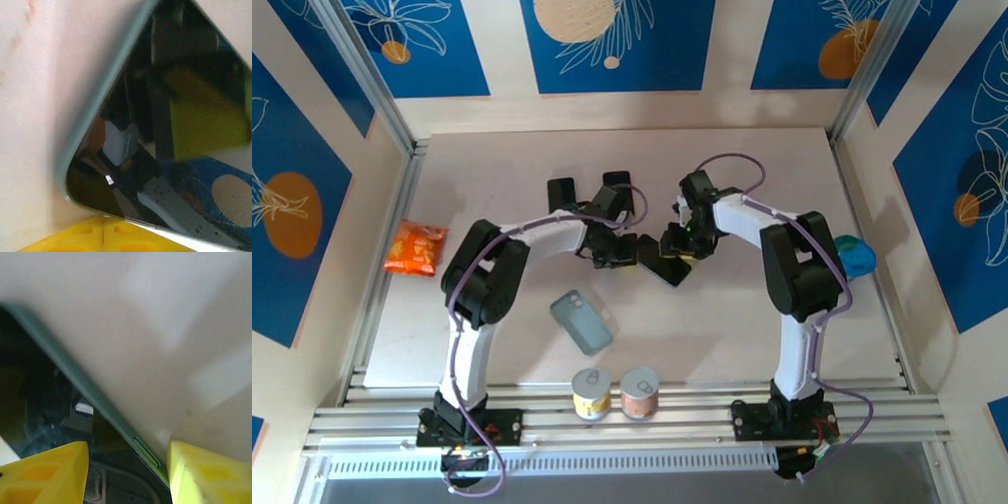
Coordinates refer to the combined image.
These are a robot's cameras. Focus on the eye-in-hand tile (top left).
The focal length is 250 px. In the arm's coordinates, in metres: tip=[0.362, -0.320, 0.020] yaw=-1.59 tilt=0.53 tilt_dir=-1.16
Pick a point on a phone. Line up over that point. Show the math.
Phone: pixel (168, 130)
Going straight down, the gripper lands at: (102, 228)
Error right in the image: about 0.020 m
Error up in the image: about 0.037 m
Image right, in the arm's axes = (cos(yaw), sin(yaw)) = (cos(-1.59), sin(-1.59)) = (-0.019, -1.000)
Image up, in the arm's axes = (-sin(yaw), cos(yaw)) = (1.000, -0.019)
Move = error right * image right + error up * image up = 0.020 * (-0.019, -1.000) + 0.037 * (1.000, -0.019) = (0.037, -0.021) m
Goal = tip + move = (0.362, -0.320) + (0.037, -0.021) = (0.399, -0.341) m
Distance to move = sqrt(0.037^2 + (-0.021)^2) = 0.043 m
Lined up already (within 0.02 m)? 0.043 >= 0.02, so no
